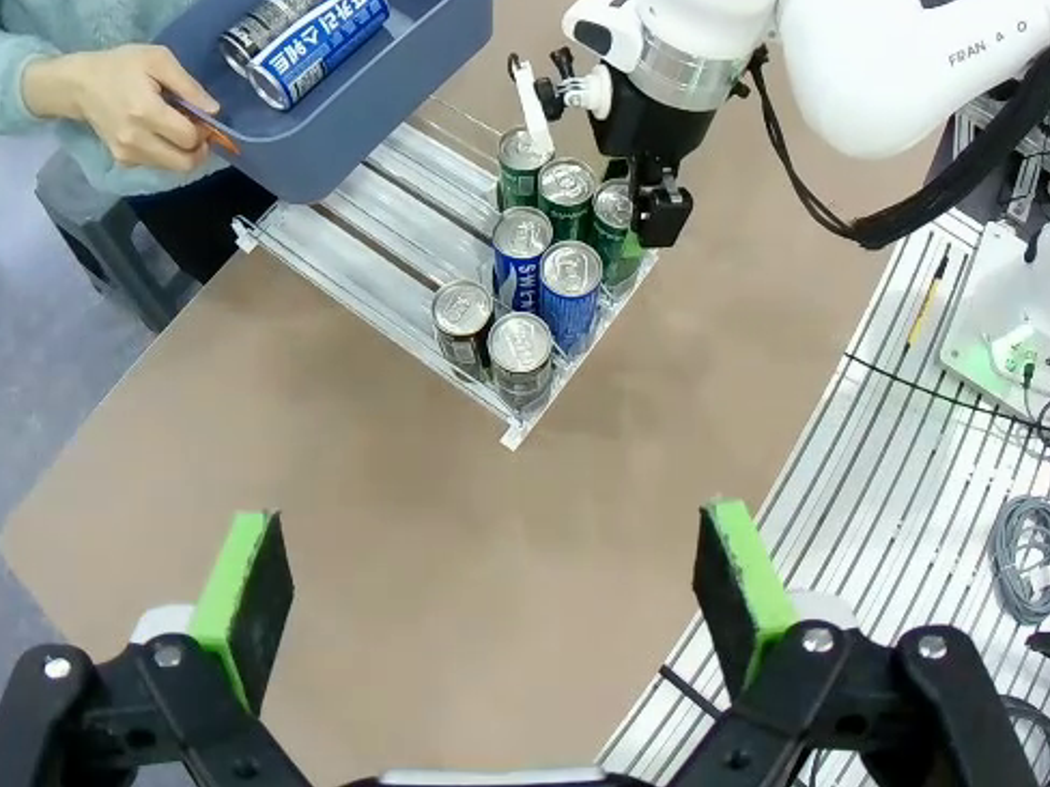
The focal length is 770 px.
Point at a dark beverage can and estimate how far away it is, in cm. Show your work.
Position in the image: (463, 306)
Endpoints: (435, 330), (489, 330)
Size in pixels = 489 - 435 = 54 px
True size ≈ 4.4 cm
Distance from the camera = focal length * true size / size in pixels = 770 * 4.4 / 54 = 62.7 cm
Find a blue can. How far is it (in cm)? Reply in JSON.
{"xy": [321, 41], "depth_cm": 62.4}
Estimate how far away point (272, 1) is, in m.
0.63
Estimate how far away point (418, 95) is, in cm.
65.3
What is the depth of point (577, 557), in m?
0.66
